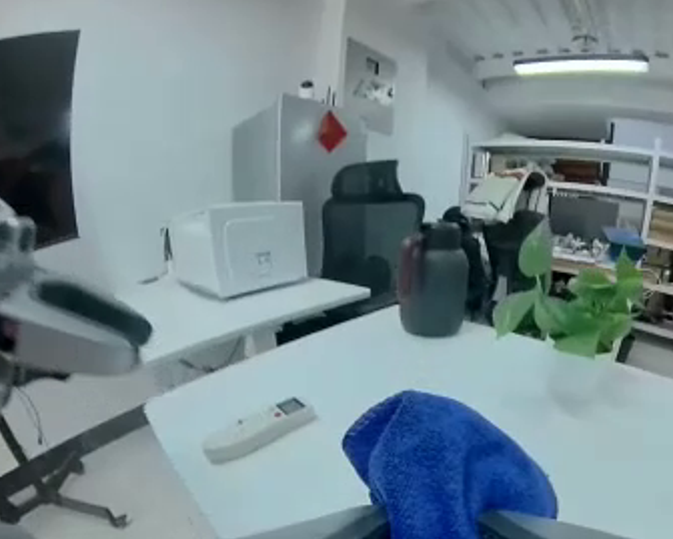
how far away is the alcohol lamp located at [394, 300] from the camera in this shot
I can't tell, because I don't see any alcohol lamp.

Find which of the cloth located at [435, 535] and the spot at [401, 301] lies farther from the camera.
The spot at [401, 301]

